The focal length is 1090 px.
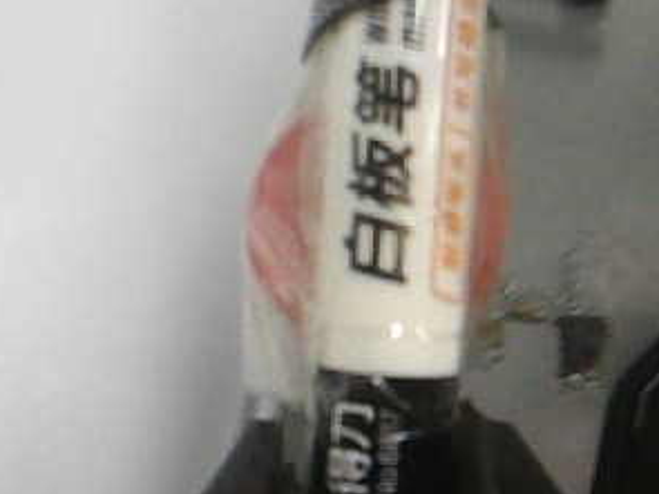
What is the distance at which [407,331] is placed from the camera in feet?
0.365

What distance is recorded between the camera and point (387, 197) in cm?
11.2

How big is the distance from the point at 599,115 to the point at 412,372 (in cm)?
105.2

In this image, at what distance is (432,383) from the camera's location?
11.2cm

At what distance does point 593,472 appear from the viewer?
1021 millimetres

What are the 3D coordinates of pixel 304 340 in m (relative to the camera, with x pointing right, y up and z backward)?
(-0.003, -0.010, -0.117)

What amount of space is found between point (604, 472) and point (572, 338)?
13.2cm

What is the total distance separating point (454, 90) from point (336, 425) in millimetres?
37

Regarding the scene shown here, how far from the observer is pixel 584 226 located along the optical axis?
3.563 ft

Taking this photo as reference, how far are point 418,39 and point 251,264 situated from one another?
0.035 metres

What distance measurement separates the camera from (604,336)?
1.049 m

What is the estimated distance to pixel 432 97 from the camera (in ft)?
0.367

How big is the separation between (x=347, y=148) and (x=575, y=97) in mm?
1052

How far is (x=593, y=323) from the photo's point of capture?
1054 millimetres

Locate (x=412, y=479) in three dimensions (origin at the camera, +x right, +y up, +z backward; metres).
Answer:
(0.008, -0.024, -0.112)

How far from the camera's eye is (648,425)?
931mm

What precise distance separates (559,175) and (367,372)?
40.21 inches

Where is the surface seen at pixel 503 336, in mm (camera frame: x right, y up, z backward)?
(170, -87, -1063)
